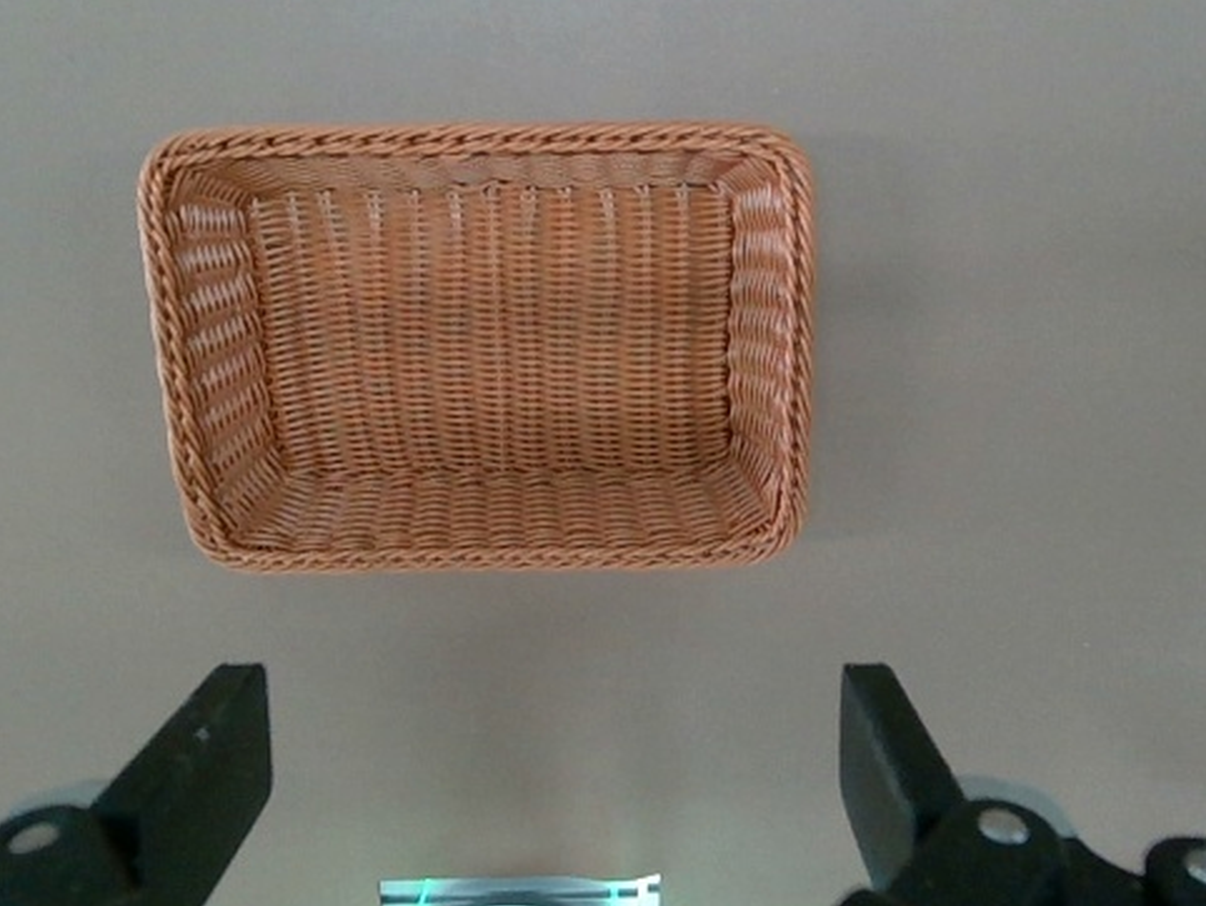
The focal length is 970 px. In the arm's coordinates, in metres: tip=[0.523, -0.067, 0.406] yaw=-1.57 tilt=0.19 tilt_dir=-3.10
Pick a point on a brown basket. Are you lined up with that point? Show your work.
Brown basket: pixel (451, 344)
Spot straight below the gripper: (593, 238)
Offset right in the picture ≈ -0.084 m
Offset up in the picture ≈ -0.060 m
Picture right, in the arm's axes = (cos(yaw), sin(yaw)) = (cos(-1.57), sin(-1.57)) = (0.001, -1.000)
Picture up, in the arm's axes = (-sin(yaw), cos(yaw)) = (1.000, 0.001)
Move = offset right × picture right + offset up × picture up = -0.084 × (0.001, -1.000) + (-0.060) × (1.000, 0.001) = (-0.060, 0.084) m
Target = tip + move = (0.523, -0.067) + (-0.060, 0.084) = (0.463, 0.017) m
Distance to move = √((-0.060)² + 0.084²) = 0.103 m
Lined up (within 0.02 m)? 0.103 ≥ 0.02, so no
